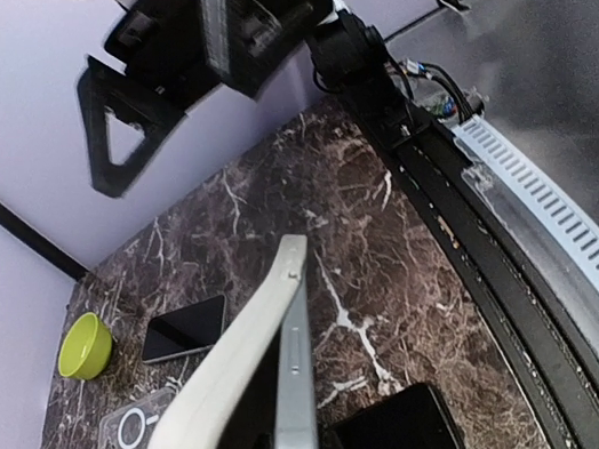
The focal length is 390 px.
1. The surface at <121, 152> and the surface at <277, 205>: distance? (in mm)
372 mm
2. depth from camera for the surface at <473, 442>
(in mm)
228 mm
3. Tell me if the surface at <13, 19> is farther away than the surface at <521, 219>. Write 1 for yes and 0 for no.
1
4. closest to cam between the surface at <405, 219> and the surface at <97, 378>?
The surface at <405, 219>
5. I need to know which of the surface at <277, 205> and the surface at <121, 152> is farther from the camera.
The surface at <121, 152>
